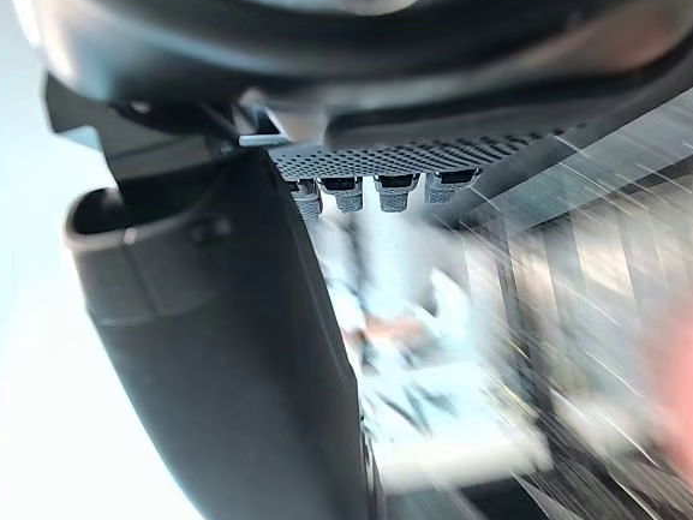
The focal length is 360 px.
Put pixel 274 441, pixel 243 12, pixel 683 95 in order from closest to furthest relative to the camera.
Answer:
pixel 243 12, pixel 274 441, pixel 683 95

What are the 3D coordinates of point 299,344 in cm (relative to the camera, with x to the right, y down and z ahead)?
(-0.8, 1.4, 6.1)

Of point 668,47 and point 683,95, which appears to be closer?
point 668,47

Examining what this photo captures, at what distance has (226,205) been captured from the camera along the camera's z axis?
2.06 inches

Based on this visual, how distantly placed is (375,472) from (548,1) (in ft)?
0.322

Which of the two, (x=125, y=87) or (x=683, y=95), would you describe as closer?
(x=125, y=87)

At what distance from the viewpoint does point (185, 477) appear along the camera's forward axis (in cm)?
6.2

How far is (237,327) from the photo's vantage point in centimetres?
5.4

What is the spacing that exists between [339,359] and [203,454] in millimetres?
28

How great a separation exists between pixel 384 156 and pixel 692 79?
0.180m

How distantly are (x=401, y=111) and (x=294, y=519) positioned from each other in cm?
7.3

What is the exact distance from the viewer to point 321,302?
0.229ft

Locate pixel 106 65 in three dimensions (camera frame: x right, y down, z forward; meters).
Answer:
(-0.028, -0.023, 0.045)

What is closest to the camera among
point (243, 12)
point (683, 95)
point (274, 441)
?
point (243, 12)

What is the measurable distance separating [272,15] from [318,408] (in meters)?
0.058

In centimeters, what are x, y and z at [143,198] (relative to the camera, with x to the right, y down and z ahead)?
(-2.8, -0.8, 5.3)

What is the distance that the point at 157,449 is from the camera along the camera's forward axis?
0.060 m

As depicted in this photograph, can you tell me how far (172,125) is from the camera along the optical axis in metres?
0.050

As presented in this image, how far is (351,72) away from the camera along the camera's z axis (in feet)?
0.148

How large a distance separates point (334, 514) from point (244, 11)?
8.2 centimetres

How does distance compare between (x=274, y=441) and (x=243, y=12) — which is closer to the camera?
(x=243, y=12)

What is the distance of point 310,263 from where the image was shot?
2.71 inches

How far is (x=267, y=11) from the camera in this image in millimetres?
40
